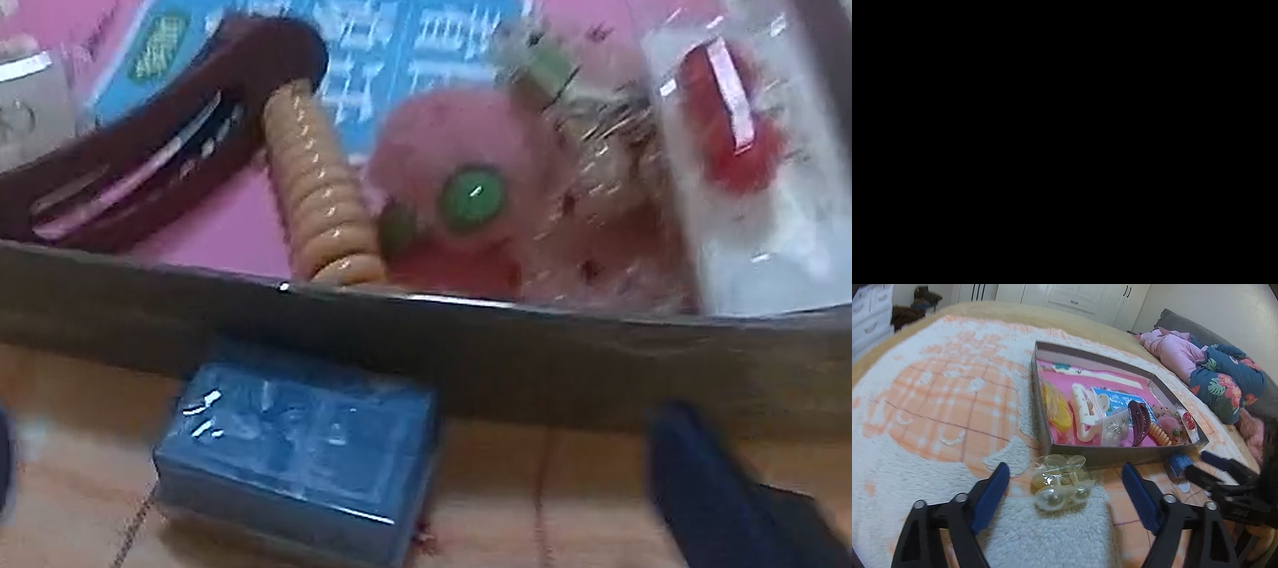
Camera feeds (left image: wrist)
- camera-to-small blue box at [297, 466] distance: 12.4 centimetres
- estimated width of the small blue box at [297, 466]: 4.4 centimetres
